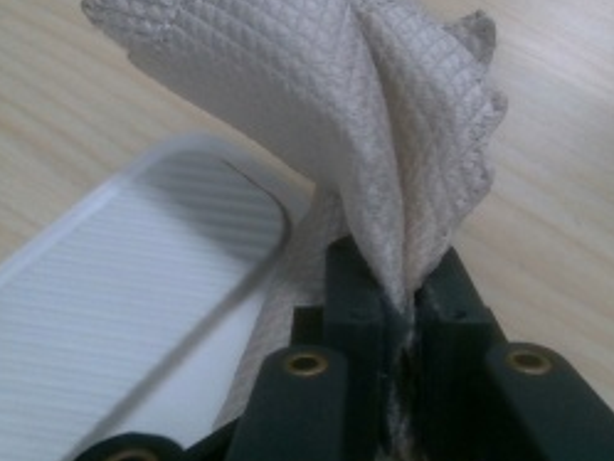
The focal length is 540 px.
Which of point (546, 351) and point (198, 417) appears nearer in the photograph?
point (546, 351)

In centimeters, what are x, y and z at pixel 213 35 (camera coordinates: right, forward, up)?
(-1.5, 8.6, 3.1)

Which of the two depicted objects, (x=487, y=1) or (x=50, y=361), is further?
(x=487, y=1)

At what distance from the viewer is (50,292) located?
0.385 ft

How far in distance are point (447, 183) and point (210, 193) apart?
6.4cm

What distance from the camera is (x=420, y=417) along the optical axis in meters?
0.079

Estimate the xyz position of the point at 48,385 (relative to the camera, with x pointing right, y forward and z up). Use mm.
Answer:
(-51, 108, -31)

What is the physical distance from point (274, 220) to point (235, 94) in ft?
0.137

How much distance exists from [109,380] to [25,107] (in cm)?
10.3

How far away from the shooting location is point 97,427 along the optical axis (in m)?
0.107

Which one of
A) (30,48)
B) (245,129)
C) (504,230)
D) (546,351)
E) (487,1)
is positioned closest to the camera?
(546,351)

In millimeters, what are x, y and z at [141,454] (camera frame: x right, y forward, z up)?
(-18, 59, -24)

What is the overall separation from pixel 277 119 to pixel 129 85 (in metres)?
0.104

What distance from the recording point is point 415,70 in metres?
0.083

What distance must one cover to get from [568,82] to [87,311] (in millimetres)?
170

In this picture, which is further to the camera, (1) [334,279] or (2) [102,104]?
(2) [102,104]

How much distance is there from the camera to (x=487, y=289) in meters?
0.143

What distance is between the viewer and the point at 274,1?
0.269 feet

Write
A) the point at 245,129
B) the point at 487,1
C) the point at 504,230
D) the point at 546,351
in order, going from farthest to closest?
the point at 487,1, the point at 504,230, the point at 245,129, the point at 546,351

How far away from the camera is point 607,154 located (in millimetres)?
168

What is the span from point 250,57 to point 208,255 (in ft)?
0.169

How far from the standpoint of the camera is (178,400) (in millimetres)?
111

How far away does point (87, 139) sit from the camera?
165mm
